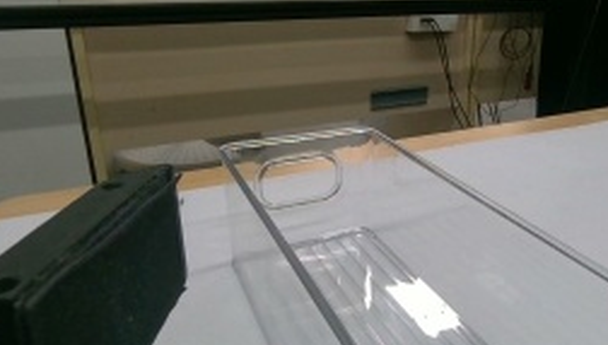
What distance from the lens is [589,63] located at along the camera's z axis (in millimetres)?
1440

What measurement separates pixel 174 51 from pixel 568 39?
1123 millimetres

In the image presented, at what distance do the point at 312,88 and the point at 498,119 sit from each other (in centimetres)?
74.1

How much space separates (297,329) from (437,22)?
154.7cm

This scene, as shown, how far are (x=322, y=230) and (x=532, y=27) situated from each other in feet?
5.593

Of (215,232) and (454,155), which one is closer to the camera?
(215,232)

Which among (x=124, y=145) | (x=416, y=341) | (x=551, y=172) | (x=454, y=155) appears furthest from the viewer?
(x=124, y=145)

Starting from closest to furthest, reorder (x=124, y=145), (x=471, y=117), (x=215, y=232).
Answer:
(x=215, y=232) → (x=124, y=145) → (x=471, y=117)

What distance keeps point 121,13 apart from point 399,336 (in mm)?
978

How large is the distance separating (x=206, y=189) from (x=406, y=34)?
1.304 metres

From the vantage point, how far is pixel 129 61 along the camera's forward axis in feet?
4.572

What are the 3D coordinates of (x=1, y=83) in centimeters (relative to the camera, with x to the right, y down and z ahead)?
(-68.2, -20.6, 129.2)

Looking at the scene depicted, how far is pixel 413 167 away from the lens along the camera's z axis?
284 millimetres

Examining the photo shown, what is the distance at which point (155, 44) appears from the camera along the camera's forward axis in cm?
139.5

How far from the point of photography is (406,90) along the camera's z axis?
1692 millimetres

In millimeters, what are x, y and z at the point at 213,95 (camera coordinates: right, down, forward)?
(-244, -216, 1496)

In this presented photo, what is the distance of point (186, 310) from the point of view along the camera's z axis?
0.303 m

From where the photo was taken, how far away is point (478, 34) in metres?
1.699

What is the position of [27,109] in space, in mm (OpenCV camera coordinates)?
(-642, -151, 1330)

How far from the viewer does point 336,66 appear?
5.182ft

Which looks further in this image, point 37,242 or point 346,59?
point 346,59

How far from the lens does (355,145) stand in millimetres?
323

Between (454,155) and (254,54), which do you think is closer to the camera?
(454,155)
